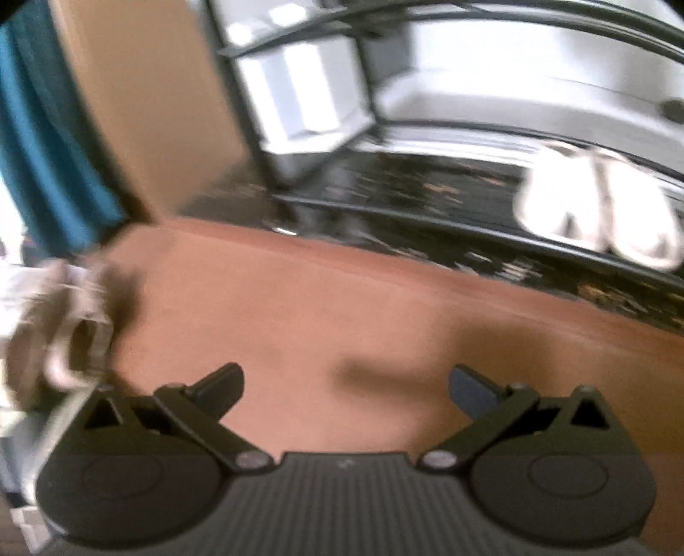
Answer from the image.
Query: Which of the two, the point at 342,317 or the point at 409,45, is further from the camera?
Result: the point at 409,45
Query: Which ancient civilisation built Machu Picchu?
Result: The Inca
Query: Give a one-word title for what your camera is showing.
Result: Footwear
Query: I want to know how far the point at 141,107 is from the camera.
Result: roughly 47.1 cm
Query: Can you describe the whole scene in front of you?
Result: My two black gripper fingers reach in from the bottom over a brownish-orange surface. A black metal rack with a pair of pale shoes on it stands at the upper right. On the left there is another pair of light-coloured shoes, with blue fabric hanging behind them.
Query: Which of the point at 167,108 and the black metal shoe rack at 428,218 is at the greater distance from the camera?
Result: the point at 167,108
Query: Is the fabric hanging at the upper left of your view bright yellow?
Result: No, the hanging fabric at the upper left is blue.
